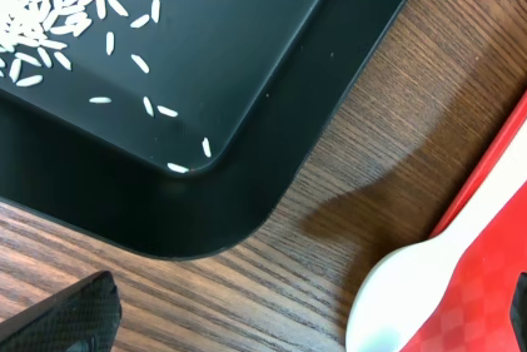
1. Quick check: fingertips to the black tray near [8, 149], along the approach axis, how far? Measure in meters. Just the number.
0.019
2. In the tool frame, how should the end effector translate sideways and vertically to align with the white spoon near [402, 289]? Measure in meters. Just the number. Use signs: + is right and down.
(0.036, 0.056)
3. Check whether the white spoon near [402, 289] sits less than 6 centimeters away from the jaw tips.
no
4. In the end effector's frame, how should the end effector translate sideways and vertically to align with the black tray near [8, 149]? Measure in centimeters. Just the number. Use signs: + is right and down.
(-7.7, -2.8)
